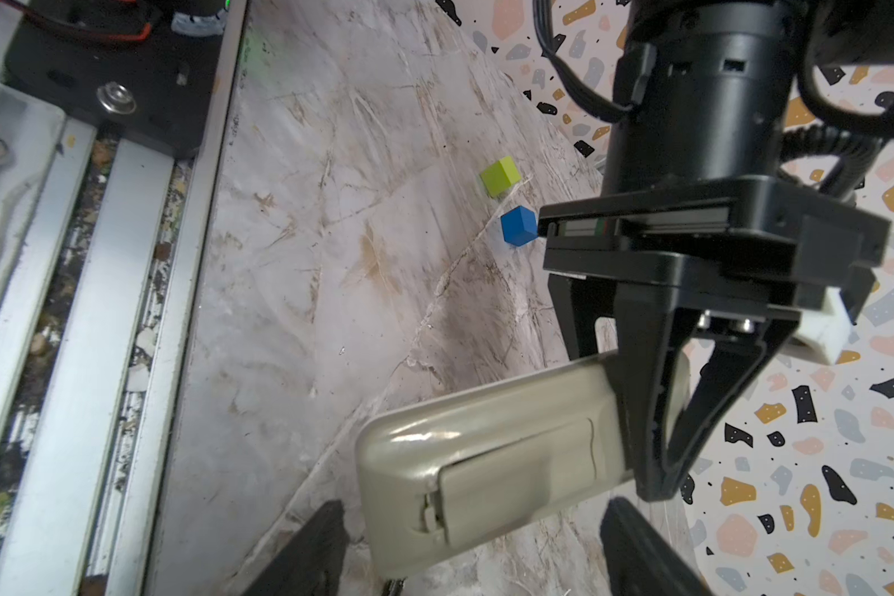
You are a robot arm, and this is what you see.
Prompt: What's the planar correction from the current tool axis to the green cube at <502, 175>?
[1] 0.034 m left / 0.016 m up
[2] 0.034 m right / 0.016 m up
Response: 2

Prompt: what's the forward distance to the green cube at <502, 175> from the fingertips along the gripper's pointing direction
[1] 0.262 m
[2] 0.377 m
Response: 2

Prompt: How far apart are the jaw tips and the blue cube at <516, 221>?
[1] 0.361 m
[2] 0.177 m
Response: 1

